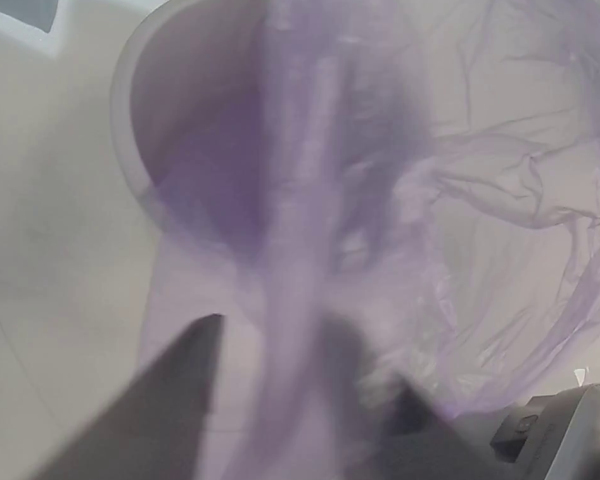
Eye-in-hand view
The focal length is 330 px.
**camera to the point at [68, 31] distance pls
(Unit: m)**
0.340 meters

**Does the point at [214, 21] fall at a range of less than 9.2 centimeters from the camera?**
no

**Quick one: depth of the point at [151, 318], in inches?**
13.3 inches

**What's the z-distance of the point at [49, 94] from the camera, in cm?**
32.2 centimeters

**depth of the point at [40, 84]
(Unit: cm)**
31.6 centimeters

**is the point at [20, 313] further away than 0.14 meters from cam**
yes

